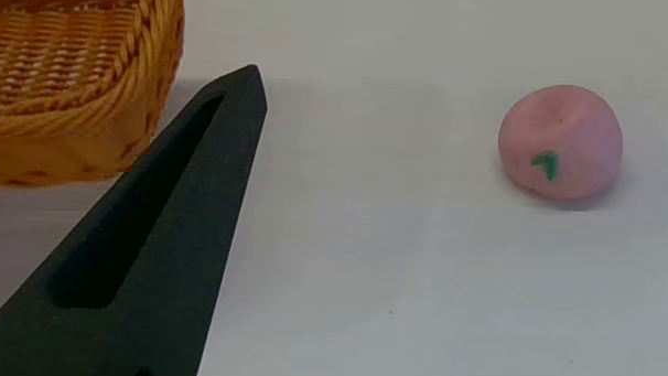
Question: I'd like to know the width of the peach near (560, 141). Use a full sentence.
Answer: The peach near (560, 141) has a width of 2.5 in.

